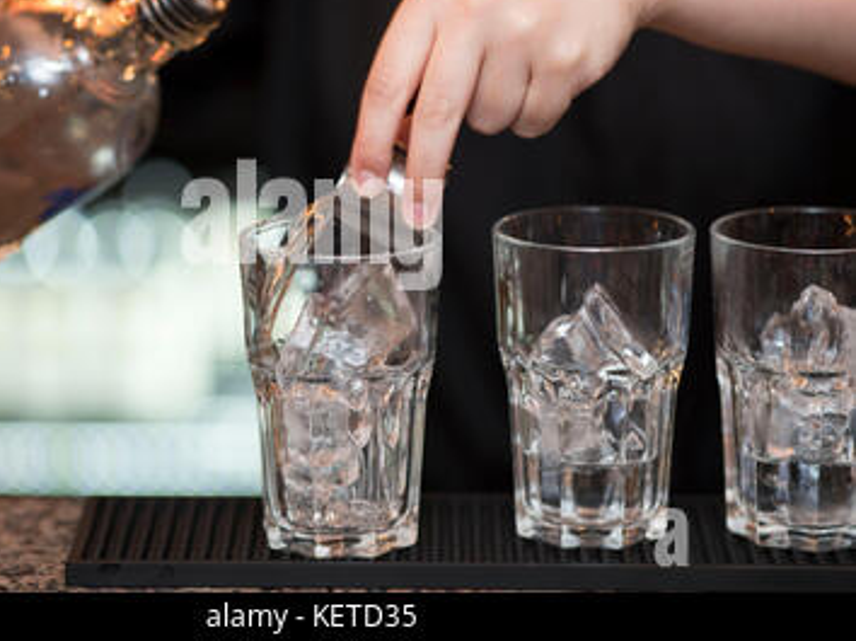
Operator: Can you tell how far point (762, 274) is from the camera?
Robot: 90.4 cm
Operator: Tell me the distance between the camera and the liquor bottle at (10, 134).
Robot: 104.7 cm
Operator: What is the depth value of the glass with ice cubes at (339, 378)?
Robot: 91.1 cm
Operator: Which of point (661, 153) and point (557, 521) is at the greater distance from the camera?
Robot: point (661, 153)
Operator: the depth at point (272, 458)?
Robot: 92.9 cm
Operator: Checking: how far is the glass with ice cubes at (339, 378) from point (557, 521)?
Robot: 10.4 cm
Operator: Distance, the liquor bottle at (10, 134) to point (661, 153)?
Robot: 38.6 cm
